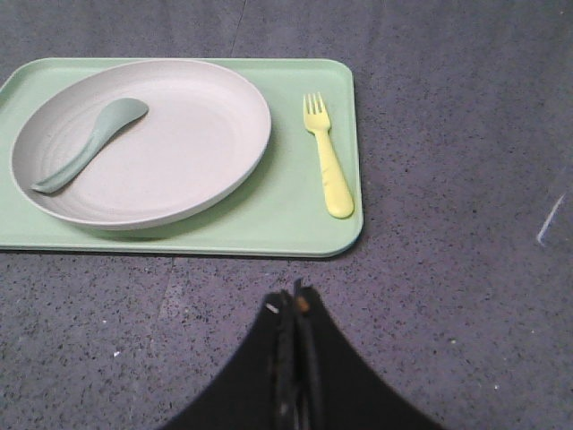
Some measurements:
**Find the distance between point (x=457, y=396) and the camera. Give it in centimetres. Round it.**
26

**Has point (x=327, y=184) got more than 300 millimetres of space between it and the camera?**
Yes.

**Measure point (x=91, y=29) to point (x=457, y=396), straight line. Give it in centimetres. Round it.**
59

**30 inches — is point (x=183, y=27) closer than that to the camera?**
Yes.

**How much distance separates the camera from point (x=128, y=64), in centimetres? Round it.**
46

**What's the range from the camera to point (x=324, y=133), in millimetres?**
415

